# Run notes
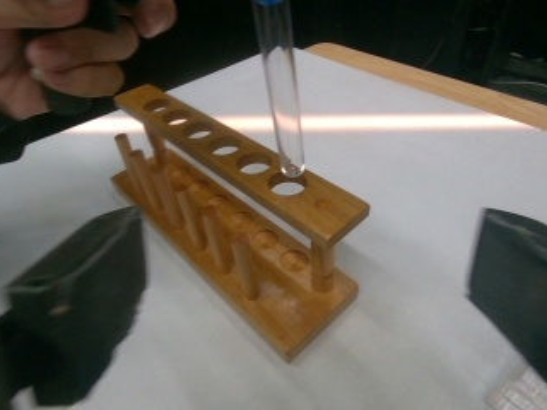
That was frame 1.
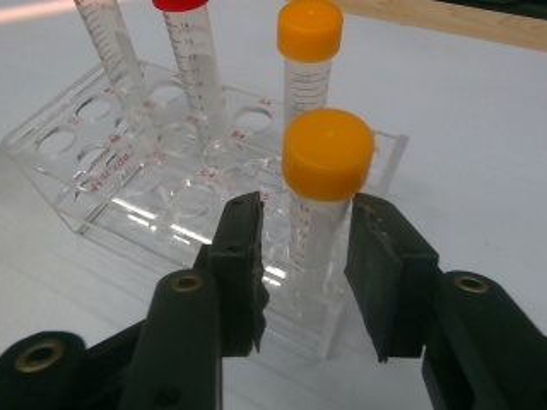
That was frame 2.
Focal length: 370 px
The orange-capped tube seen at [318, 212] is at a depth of 9.1 cm.
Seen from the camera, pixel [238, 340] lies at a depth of 7.7 cm.
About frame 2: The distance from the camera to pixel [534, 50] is 30.7 cm.
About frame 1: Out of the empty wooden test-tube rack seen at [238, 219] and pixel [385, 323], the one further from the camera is the empty wooden test-tube rack seen at [238, 219].
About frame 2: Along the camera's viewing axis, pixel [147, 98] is 17.8 cm out.
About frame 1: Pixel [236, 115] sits 45.6 cm from the camera.
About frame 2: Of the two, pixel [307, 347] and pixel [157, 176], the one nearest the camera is pixel [157, 176].
